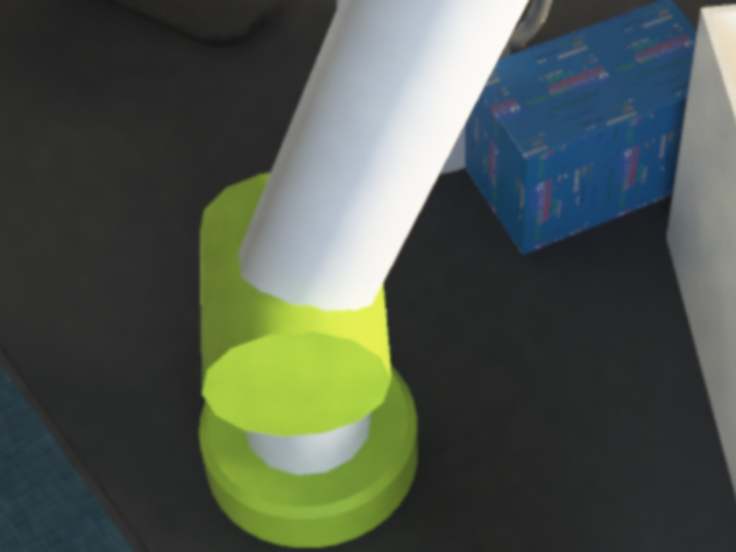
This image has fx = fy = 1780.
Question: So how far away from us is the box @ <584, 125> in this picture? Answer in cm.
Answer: Approximately 89.7 centimeters.

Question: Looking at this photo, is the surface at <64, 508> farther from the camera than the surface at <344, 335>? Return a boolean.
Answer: true

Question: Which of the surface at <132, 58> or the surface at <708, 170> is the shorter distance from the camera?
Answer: The surface at <708, 170> is closer.

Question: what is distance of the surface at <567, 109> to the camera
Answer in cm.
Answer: Looks like 90.4 centimeters.

